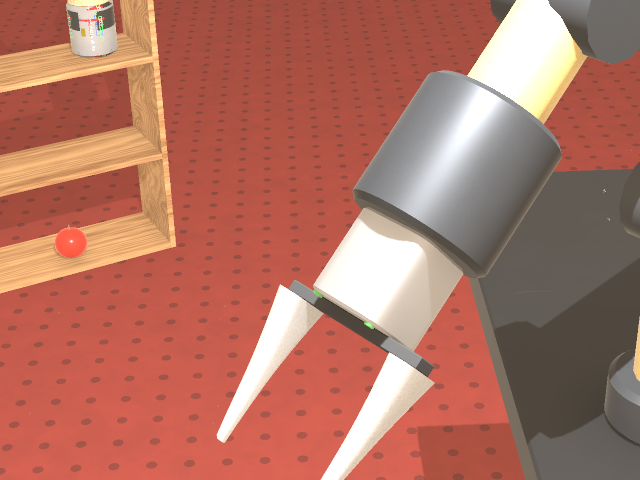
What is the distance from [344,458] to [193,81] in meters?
2.722

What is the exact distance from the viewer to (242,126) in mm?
2901

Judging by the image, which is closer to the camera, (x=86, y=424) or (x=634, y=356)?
(x=634, y=356)

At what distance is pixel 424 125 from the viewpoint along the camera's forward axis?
532mm

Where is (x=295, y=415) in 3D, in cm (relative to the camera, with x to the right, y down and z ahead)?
(-3.9, 27.7, 189.1)

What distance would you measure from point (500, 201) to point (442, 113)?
0.153 ft

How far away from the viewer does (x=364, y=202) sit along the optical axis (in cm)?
54.6

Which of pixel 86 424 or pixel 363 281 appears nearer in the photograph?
pixel 363 281

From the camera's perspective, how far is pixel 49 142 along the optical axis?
2.845m

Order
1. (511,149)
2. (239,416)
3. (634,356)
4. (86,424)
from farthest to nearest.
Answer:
(86,424) → (634,356) → (239,416) → (511,149)

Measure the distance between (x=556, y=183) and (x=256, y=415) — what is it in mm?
940

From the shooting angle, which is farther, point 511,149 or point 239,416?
point 239,416

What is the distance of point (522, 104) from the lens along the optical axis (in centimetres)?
54.1

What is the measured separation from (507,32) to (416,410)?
4.580 ft

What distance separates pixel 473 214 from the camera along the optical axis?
0.522 metres

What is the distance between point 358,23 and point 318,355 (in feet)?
5.701

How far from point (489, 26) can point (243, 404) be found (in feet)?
10.063

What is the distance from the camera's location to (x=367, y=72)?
3.199 meters

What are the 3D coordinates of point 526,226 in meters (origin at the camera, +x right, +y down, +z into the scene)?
(0.172, -0.011, 1.000)

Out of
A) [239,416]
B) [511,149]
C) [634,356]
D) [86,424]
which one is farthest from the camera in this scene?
[86,424]

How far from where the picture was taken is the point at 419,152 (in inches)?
20.76

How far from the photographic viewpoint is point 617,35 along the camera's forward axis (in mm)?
549

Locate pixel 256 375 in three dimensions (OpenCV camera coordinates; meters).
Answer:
(-0.030, 0.064, 0.564)
